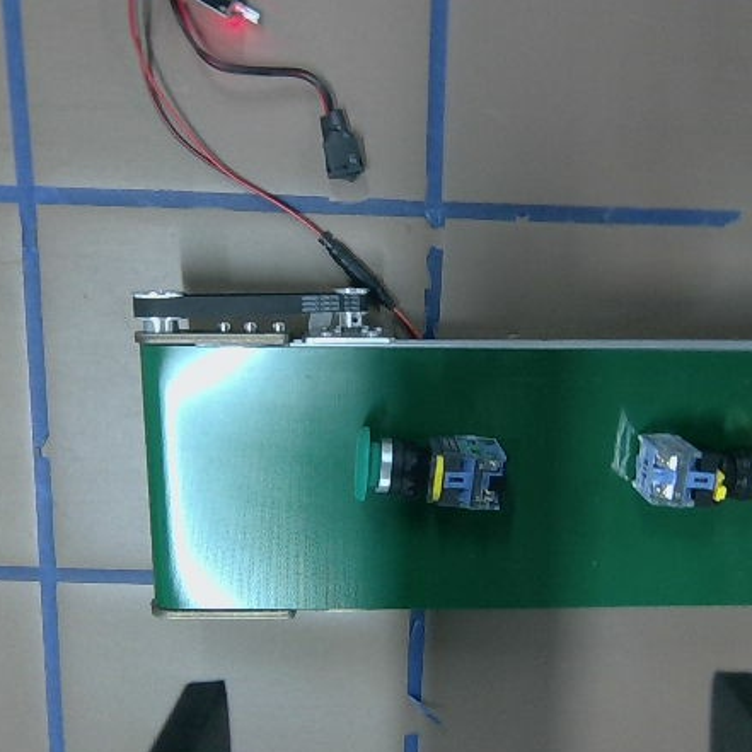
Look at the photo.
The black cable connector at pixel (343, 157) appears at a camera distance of 45 cm.
